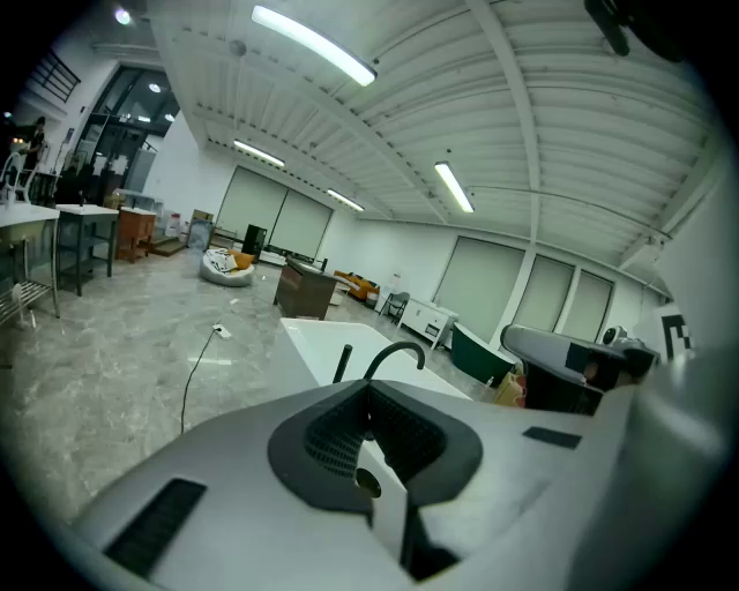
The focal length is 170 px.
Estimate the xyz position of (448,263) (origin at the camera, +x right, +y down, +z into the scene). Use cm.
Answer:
(192.3, -77.9, 396.9)

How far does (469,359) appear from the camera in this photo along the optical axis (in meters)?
2.686

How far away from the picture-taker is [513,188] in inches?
73.77

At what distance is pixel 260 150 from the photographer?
100.61 inches

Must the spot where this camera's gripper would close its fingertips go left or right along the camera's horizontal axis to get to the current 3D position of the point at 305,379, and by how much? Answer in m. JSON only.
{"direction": "left", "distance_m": 0.273}

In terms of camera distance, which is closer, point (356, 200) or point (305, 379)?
point (305, 379)

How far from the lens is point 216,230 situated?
3757 mm

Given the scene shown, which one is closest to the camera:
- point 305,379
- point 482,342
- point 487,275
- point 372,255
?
point 305,379

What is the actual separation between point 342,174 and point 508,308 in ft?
15.489

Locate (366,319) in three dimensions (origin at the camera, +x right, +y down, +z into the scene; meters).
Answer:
(-0.047, 0.490, 3.643)

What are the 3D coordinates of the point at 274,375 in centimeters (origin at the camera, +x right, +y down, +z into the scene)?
(-56.9, 48.2, 92.6)

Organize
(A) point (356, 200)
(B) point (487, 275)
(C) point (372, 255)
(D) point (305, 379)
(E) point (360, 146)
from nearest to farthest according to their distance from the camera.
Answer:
(D) point (305, 379)
(E) point (360, 146)
(B) point (487, 275)
(A) point (356, 200)
(C) point (372, 255)

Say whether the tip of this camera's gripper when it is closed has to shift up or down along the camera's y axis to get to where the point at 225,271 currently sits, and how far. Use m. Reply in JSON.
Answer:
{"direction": "up", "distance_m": 0.456}

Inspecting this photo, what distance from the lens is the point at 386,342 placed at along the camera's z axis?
4.248ft

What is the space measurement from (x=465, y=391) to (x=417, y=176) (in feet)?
11.815

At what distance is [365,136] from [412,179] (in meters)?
1.150

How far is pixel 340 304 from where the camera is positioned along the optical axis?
154.49 inches

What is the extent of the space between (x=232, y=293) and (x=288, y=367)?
2.160 m

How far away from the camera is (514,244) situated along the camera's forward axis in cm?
294.5

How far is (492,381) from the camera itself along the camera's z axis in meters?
2.408

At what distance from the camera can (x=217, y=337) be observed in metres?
1.263

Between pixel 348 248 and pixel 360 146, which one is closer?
pixel 360 146

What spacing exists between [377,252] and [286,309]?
13.282ft

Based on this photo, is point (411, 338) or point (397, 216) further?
point (397, 216)

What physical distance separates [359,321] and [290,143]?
391.3 centimetres

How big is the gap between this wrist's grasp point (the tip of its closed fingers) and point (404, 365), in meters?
1.112

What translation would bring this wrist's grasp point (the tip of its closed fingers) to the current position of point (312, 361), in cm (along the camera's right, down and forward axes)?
(-25.0, 23.0, 59.5)
